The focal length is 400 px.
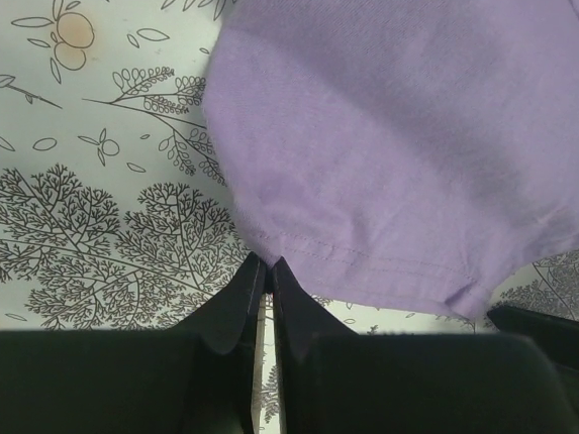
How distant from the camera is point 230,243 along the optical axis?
0.163 m

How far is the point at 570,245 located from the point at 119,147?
216 mm

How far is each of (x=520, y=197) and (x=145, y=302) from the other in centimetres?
16.8

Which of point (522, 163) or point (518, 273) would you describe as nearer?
point (522, 163)

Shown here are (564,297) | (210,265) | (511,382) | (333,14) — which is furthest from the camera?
(564,297)

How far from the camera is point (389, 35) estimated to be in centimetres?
12.3

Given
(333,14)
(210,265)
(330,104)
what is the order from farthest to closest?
(210,265)
(330,104)
(333,14)

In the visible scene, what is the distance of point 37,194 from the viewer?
0.429 ft

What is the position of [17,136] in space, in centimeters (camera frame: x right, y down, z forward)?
(-8.6, -2.6, 12.1)

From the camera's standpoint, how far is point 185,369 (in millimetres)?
32

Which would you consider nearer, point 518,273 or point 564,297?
point 518,273

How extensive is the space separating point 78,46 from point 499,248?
0.203 m

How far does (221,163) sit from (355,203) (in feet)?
0.197

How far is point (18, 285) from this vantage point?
0.473ft

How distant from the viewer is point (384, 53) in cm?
12.7

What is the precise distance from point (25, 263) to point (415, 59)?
155 millimetres

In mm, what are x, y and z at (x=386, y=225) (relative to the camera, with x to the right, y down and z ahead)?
(43, 4, 178)

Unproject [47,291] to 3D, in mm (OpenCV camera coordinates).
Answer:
(-94, 29, 149)

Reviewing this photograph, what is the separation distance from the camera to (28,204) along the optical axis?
0.431 feet

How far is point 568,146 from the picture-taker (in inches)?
6.40

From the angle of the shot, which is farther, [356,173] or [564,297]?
[564,297]

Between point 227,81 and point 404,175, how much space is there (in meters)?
0.082

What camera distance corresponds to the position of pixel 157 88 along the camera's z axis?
0.126 metres
